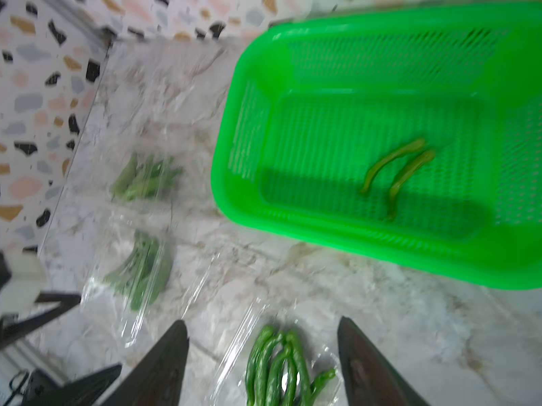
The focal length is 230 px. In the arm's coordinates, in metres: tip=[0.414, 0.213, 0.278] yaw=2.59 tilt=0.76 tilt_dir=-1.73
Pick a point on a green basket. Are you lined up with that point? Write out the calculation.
Green basket: pixel (476, 76)
Spot straight below the gripper: (324, 279)
Error right in the image ≈ 0.202 m
Error up in the image ≈ 0.240 m
Image right, in the arm's axes = (cos(yaw), sin(yaw)) = (cos(2.59), sin(2.59)) = (-0.852, 0.524)
Image up, in the arm's axes = (-sin(yaw), cos(yaw)) = (-0.524, -0.852)
Move = error right × image right + error up × image up = 0.202 × (-0.852, 0.524) + 0.240 × (-0.524, -0.852) = (-0.298, -0.099) m
New position = tip + move = (0.414, 0.213) + (-0.298, -0.099) = (0.116, 0.114) m
Length of the move = √((-0.298)² + (-0.099)²) = 0.314 m
Lined up (within 0.02 m)? 0.314 ≥ 0.02, so no
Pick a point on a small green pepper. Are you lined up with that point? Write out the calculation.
Small green pepper: pixel (266, 333)
Spot straight below the gripper: (324, 279)
Error right in the image ≈ -0.083 m
Error up in the image ≈ -0.071 m
Image right, in the arm's axes = (cos(yaw), sin(yaw)) = (cos(2.59), sin(2.59)) = (-0.852, 0.524)
Image up, in the arm's axes = (-sin(yaw), cos(yaw)) = (-0.524, -0.852)
Move = error right × image right + error up × image up = -0.083 × (-0.852, 0.524) + (-0.071) × (-0.524, -0.852) = (0.108, 0.017) m
New position = tip + move = (0.414, 0.213) + (0.108, 0.017) = (0.522, 0.230) m
Length of the move = √(0.108² + 0.017²) = 0.109 m
Lined up (within 0.02 m)? 0.109 ≥ 0.02, so no
